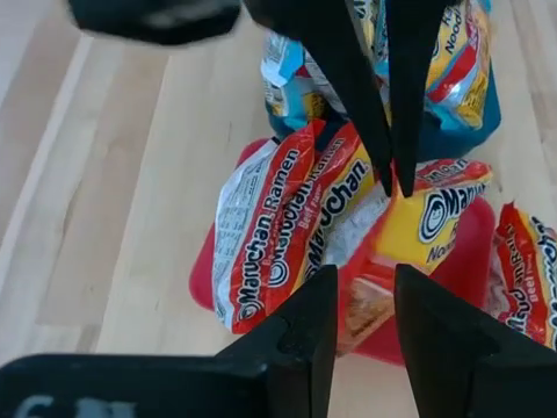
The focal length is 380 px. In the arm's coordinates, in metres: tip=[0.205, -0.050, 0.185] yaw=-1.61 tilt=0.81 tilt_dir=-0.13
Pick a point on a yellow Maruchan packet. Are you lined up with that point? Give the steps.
Yellow Maruchan packet: pixel (397, 230)
Spot straight below the gripper: (321, 350)
Error right in the picture: about 0.029 m
Error up in the picture: about 0.043 m
Picture right, in the arm's axes = (cos(yaw), sin(yaw)) = (cos(-1.61), sin(-1.61)) = (-0.039, -0.999)
Picture up, in the arm's axes = (-sin(yaw), cos(yaw)) = (0.999, -0.039)
Move = error right * picture right + error up * picture up = 0.029 * (-0.039, -0.999) + 0.043 * (0.999, -0.039) = (0.042, -0.031) m
New position = tip + move = (0.205, -0.050) + (0.042, -0.031) = (0.247, -0.081) m
Distance to move = sqrt(0.042^2 + (-0.031)^2) = 0.052 m
Lined up (within 0.02 m)? 0.052 >= 0.02, so no
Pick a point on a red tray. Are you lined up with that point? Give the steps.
Red tray: pixel (461, 273)
Spot straight below the gripper: (321, 350)
Error right in the picture: about 0.096 m
Error up in the picture: about 0.047 m
Picture right, in the arm's axes = (cos(yaw), sin(yaw)) = (cos(-1.61), sin(-1.61)) = (-0.039, -0.999)
Picture up, in the arm's axes = (-sin(yaw), cos(yaw)) = (0.999, -0.039)
Move = error right * picture right + error up * picture up = 0.096 * (-0.039, -0.999) + 0.047 * (0.999, -0.039) = (0.043, -0.098) m
New position = tip + move = (0.205, -0.050) + (0.043, -0.098) = (0.248, -0.148) m
Distance to move = sqrt(0.043^2 + (-0.098)^2) = 0.107 m
Lined up (within 0.02 m)? 0.107 >= 0.02, so no
